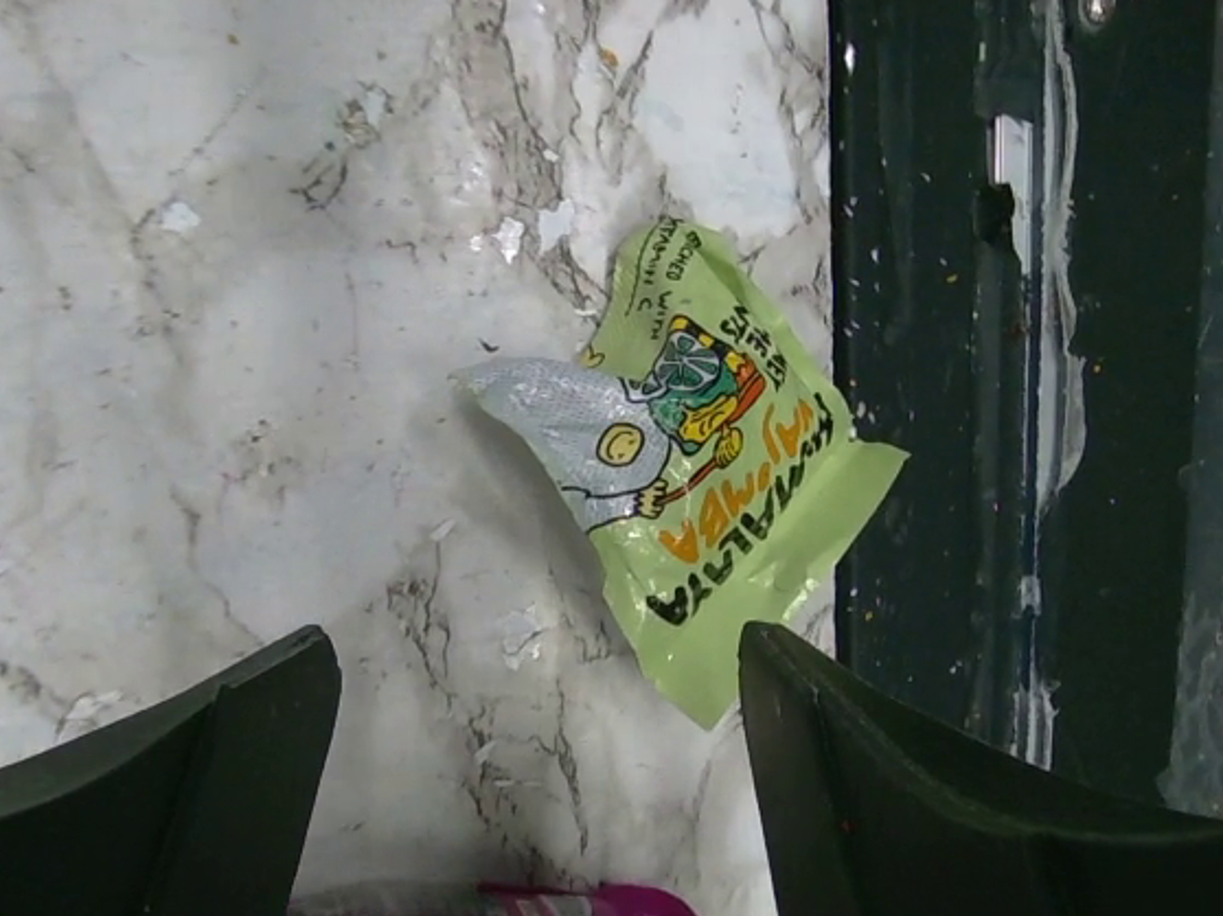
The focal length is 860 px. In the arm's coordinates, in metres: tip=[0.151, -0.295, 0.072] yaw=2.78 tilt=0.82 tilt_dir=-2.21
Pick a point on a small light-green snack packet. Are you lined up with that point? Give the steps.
Small light-green snack packet: at (698, 448)
Where the gripper would land, going straight down: (479, 596)
Error right in the picture: about 0.040 m
Error up in the picture: about 0.035 m
Picture right, in the arm's axes = (cos(yaw), sin(yaw)) = (cos(2.78), sin(2.78)) = (-0.935, 0.354)
Picture up, in the arm's axes = (-sin(yaw), cos(yaw)) = (-0.354, -0.935)
Move = error right * picture right + error up * picture up = 0.040 * (-0.935, 0.354) + 0.035 * (-0.354, -0.935) = (-0.050, -0.019) m
New position = tip + move = (0.151, -0.295) + (-0.050, -0.019) = (0.101, -0.314) m
Distance to move = sqrt((-0.050)^2 + (-0.019)^2) = 0.053 m
Lined up (within 0.02 m)? 0.053 >= 0.02, so no
